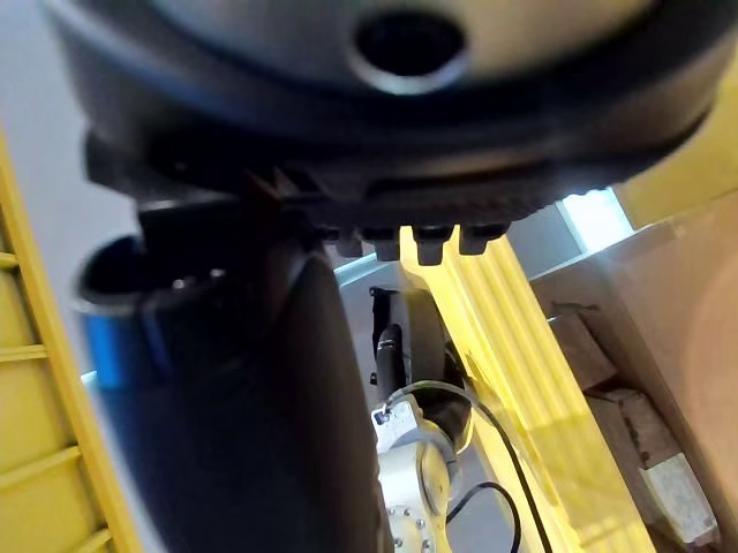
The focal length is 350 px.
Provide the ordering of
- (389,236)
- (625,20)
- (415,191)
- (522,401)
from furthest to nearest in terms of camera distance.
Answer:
(522,401) → (389,236) → (415,191) → (625,20)

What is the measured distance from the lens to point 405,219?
6.8 cm

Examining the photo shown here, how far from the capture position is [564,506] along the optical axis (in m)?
0.219

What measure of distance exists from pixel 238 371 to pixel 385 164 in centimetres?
3.7

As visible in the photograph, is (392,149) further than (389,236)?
No

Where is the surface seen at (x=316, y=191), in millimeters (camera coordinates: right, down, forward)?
(-10, -16, 60)

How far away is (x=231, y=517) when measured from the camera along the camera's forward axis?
50 mm

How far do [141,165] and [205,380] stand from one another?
3.6 cm

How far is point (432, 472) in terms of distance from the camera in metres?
0.260

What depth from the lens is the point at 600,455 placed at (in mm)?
223

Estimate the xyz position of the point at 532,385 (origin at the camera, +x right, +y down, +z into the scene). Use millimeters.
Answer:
(98, 64, 220)

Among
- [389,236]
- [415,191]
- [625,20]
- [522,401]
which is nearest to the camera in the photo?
[625,20]

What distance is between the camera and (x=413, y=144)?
51 mm

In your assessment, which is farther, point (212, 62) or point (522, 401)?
point (522, 401)

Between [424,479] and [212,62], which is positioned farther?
[424,479]

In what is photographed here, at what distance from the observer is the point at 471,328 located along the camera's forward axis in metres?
0.241

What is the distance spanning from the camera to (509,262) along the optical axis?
22.1cm

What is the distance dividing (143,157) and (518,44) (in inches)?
2.17

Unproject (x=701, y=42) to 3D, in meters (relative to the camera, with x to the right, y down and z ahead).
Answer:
(0.040, -0.030, 0.041)

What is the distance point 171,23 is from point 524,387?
0.235m

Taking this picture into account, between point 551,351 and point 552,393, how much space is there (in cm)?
2.6

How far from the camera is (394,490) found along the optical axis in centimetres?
24.2

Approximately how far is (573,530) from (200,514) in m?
0.257
